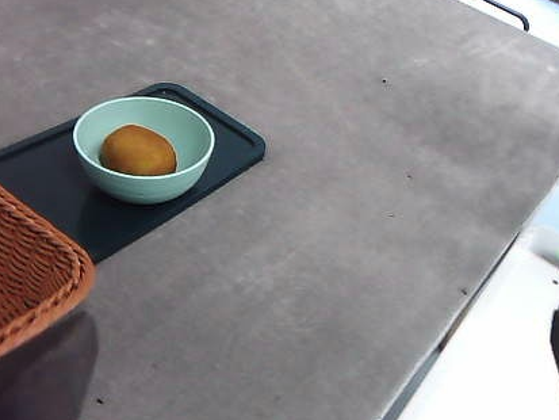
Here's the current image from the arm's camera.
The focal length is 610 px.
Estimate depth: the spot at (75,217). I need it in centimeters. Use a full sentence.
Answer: Relative to the camera, the spot at (75,217) sits at a depth of 55.2 cm.
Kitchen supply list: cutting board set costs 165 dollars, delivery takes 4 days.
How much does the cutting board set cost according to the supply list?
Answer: 165 dollars
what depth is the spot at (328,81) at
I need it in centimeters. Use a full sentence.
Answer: The distance from the camera to the spot at (328,81) is 78.9 cm.
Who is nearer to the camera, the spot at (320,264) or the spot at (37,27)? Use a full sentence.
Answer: Of the spot at (320,264) and the spot at (37,27), the one in front from the camera's view is the spot at (320,264).
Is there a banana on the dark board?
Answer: No, there is no banana on the dark board.
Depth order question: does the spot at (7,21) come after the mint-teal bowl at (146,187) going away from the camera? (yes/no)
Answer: yes
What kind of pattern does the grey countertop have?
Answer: It has a mottled, cloudy pattern in shades of grey.
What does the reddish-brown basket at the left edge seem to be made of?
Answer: It seems to be made of woven wicker or a wicker-like plastic.
